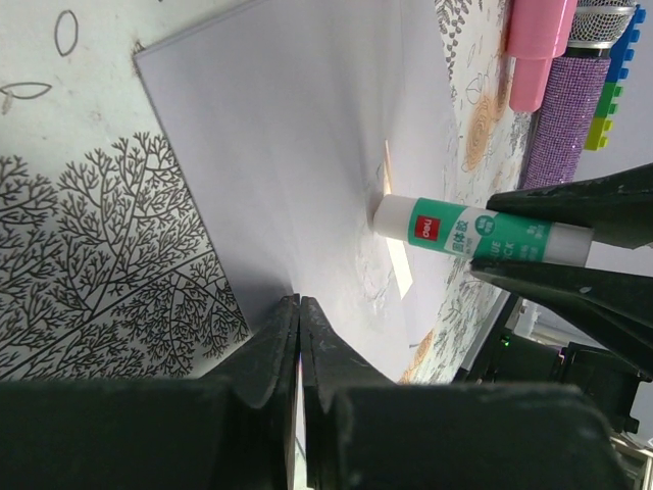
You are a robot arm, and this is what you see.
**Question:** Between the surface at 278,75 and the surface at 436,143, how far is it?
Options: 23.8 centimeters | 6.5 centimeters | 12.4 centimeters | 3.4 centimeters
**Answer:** 12.4 centimeters

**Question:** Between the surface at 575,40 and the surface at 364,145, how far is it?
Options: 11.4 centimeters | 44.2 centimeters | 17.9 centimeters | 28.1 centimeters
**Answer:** 28.1 centimeters

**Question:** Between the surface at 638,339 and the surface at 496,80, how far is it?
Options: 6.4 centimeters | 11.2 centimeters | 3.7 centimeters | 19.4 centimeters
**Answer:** 19.4 centimeters

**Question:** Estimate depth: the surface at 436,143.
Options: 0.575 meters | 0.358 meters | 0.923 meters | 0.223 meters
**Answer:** 0.223 meters

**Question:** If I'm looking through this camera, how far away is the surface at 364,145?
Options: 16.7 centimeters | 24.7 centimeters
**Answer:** 16.7 centimeters

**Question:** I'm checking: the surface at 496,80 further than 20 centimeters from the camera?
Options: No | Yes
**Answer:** Yes

